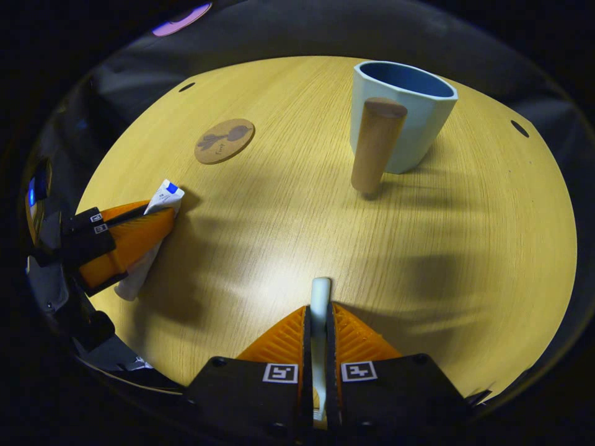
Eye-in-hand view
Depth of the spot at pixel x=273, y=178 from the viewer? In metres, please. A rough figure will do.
0.18 metres.
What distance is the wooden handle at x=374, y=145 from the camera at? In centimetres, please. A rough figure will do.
9 centimetres.
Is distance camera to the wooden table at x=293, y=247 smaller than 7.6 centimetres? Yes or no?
No.
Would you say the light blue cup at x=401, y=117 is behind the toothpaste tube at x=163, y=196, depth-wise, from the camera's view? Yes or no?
No.
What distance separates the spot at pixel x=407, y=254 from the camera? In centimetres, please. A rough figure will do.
14 centimetres.
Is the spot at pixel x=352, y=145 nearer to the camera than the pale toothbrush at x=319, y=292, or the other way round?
The pale toothbrush at x=319, y=292.
